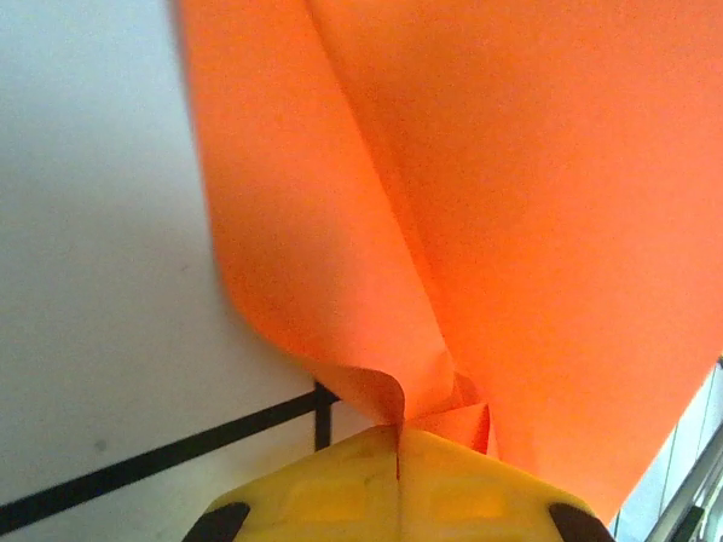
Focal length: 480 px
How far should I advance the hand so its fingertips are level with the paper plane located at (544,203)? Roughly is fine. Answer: about 2 centimetres
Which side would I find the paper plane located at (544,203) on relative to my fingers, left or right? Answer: right
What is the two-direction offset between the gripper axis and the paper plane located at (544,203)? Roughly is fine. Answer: 3 centimetres right, 4 centimetres up
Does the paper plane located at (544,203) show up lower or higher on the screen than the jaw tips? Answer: higher
